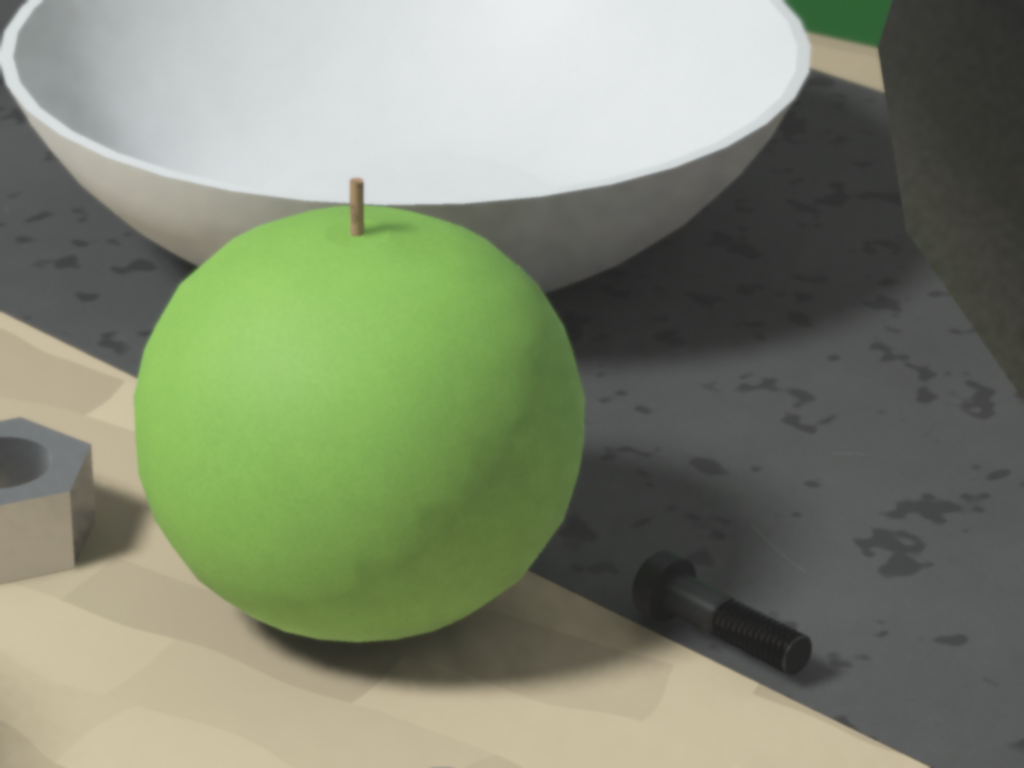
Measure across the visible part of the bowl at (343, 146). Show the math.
Actual size ~ 15.3 cm
Edges: (48, 146), (763, 146)
Size in pixels = 763 - 48 = 715 px
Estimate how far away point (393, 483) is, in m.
0.524
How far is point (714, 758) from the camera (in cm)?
53.5
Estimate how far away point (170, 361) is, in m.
0.540
